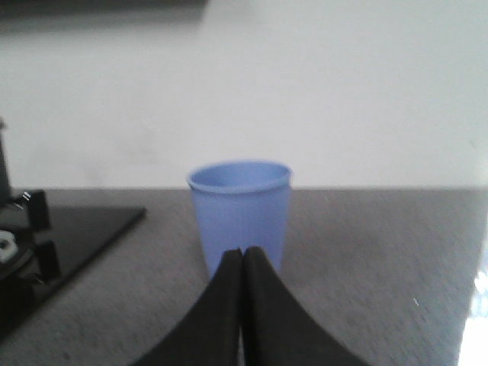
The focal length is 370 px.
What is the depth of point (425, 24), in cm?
48.9
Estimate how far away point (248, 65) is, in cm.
53.8
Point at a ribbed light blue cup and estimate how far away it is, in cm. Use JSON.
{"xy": [241, 197], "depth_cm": 23.4}
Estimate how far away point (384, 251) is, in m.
0.372
